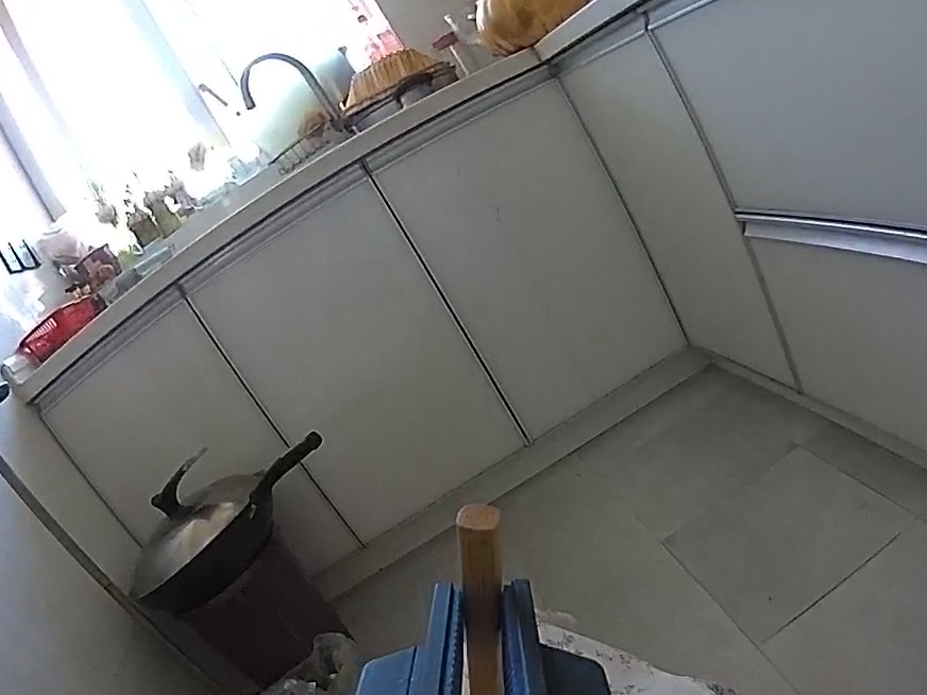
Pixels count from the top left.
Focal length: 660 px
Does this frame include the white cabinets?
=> Yes
